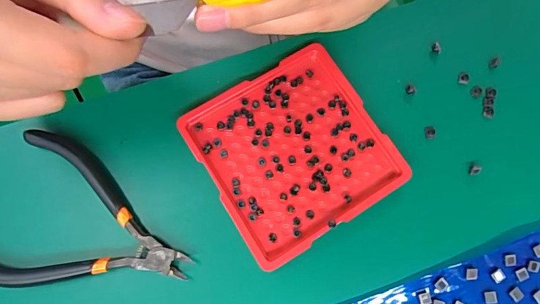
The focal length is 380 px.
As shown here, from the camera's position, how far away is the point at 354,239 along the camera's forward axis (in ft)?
0.701

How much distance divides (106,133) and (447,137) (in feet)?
0.673

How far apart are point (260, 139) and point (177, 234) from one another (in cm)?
7.3

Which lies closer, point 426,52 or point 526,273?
point 526,273

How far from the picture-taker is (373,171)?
8.68 inches

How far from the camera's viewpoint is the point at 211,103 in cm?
22.9

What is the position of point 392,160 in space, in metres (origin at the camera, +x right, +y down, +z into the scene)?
(0.072, 0.005, 0.219)

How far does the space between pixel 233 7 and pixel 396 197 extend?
0.141m

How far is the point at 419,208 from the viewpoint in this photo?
8.59 inches

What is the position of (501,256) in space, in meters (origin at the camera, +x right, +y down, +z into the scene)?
(0.130, 0.059, 0.205)

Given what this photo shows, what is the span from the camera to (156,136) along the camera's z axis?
0.759 ft

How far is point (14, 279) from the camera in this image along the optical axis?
7.77 inches

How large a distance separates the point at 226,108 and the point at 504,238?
17.7 centimetres

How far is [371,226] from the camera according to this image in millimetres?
214

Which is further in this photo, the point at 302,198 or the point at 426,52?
the point at 426,52

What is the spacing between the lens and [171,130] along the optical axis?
233mm

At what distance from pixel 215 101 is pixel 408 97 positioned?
4.71 inches

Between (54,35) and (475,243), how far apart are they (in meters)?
0.226

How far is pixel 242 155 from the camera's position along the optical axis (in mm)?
223

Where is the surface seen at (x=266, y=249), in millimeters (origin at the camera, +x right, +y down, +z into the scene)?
(-2, 54, 209)
